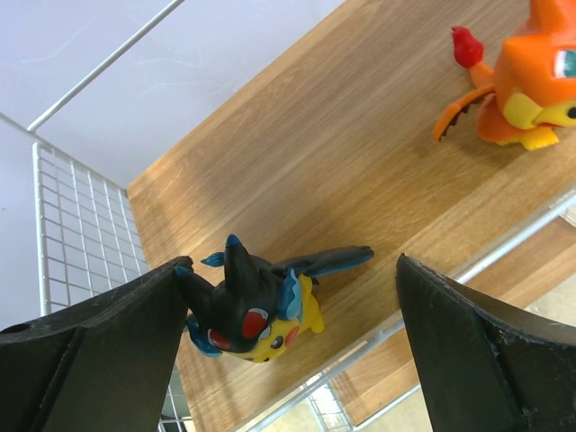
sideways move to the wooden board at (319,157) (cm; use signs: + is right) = +1.5
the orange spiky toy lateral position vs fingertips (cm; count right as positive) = +7.6
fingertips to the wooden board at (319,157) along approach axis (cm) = 7.2
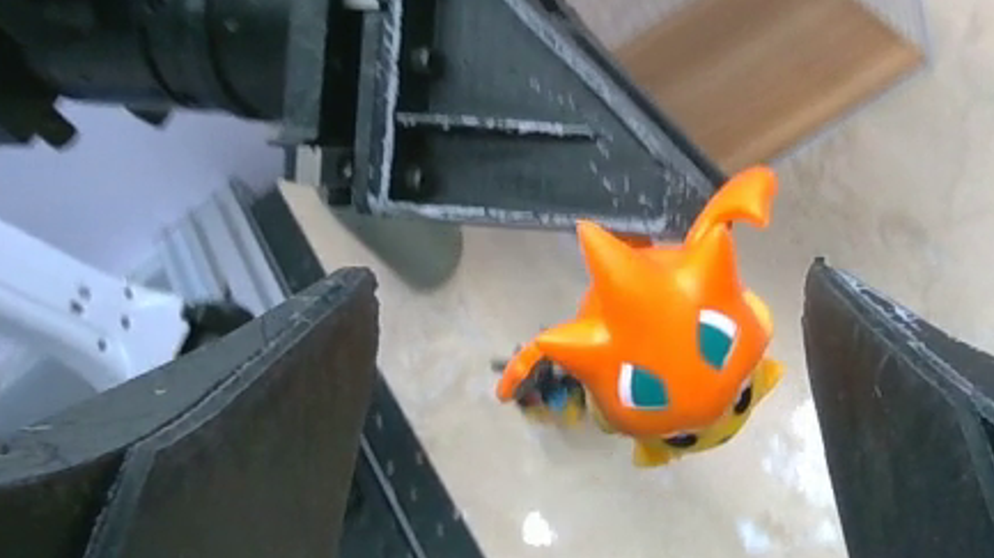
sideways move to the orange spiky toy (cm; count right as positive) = +1.3
